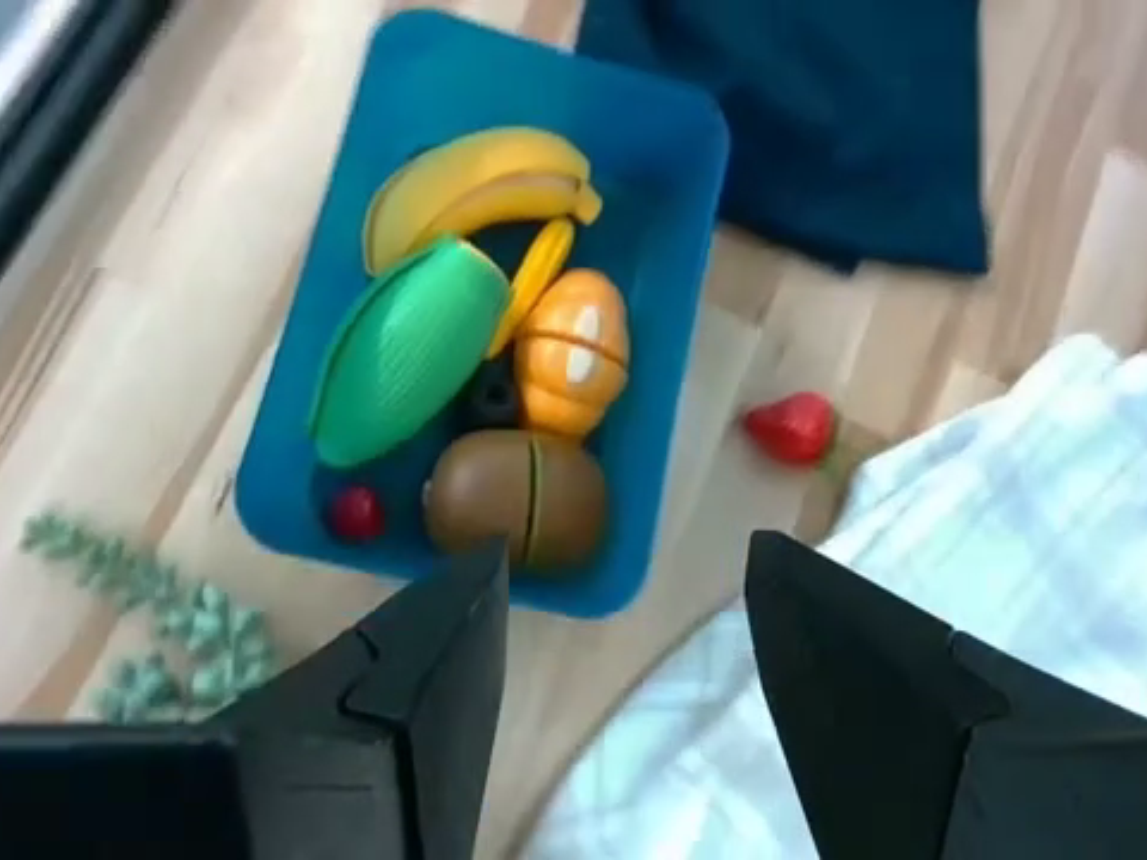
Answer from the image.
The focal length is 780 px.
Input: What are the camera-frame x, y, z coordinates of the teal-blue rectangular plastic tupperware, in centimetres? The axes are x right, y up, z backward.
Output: (-4.2, 13.2, -28.5)
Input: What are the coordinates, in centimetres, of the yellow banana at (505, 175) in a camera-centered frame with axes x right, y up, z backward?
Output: (-2.5, 9.9, -29.2)
